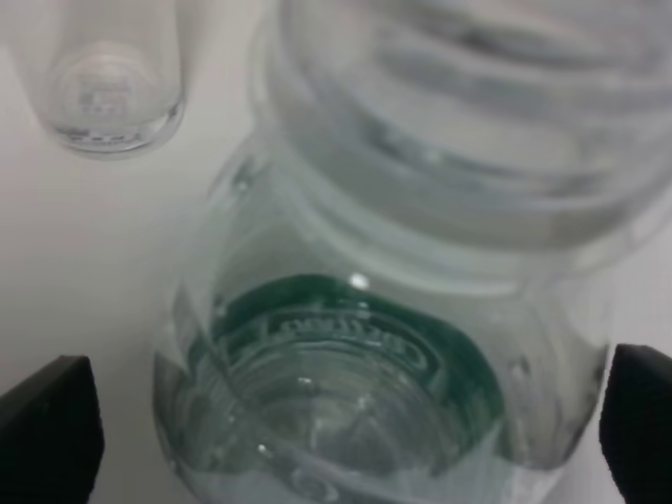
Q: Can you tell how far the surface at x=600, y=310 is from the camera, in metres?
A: I'd estimate 0.250 m.
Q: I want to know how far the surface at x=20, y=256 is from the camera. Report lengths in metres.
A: I'd estimate 0.229 m.
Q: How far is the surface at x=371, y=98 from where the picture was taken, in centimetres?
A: Estimated at 30.4 cm.
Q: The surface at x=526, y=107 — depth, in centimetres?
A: 31.4 cm or so.
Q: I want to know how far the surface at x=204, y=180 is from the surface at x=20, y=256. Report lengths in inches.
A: It's about 2.9 in.
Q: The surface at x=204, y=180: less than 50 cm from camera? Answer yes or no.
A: Yes
